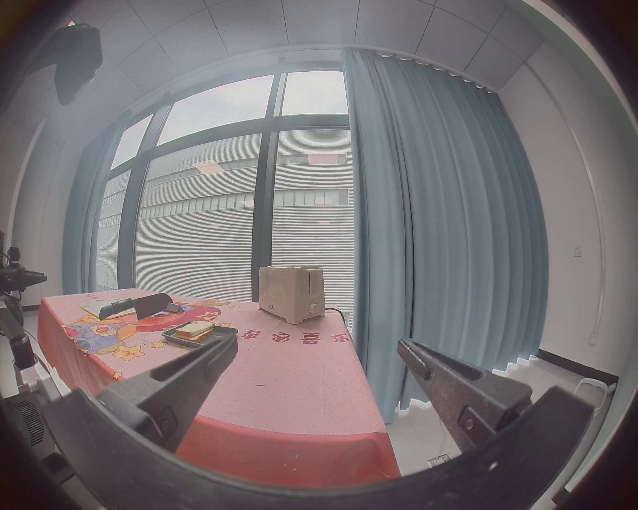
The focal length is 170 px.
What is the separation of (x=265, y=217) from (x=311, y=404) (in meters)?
0.991

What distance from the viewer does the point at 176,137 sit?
1.178 metres

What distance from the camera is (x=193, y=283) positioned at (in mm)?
1092

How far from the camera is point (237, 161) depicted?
1089 millimetres

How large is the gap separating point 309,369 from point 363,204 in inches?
31.39

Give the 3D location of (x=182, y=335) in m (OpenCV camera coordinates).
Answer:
(-0.283, 0.167, 0.287)

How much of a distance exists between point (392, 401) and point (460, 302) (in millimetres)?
678

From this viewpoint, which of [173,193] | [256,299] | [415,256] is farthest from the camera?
[173,193]

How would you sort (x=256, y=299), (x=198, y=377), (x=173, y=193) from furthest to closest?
1. (x=173, y=193)
2. (x=256, y=299)
3. (x=198, y=377)

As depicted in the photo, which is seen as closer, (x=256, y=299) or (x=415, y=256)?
(x=415, y=256)

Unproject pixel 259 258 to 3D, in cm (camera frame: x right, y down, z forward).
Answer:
(-34.6, 2.0, 99.7)

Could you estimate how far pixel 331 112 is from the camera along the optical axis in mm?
1066

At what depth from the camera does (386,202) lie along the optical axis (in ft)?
2.531

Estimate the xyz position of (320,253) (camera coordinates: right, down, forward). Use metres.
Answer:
(0.019, -0.013, 1.024)

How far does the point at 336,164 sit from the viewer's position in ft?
3.382

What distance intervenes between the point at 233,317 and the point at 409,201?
954 mm

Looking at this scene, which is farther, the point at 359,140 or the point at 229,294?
the point at 229,294

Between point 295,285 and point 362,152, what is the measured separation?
826 millimetres

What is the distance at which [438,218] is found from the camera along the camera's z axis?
0.836m

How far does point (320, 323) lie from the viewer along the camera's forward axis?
0.470 meters

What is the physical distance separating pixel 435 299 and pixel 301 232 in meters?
0.861

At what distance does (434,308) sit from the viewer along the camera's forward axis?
824mm
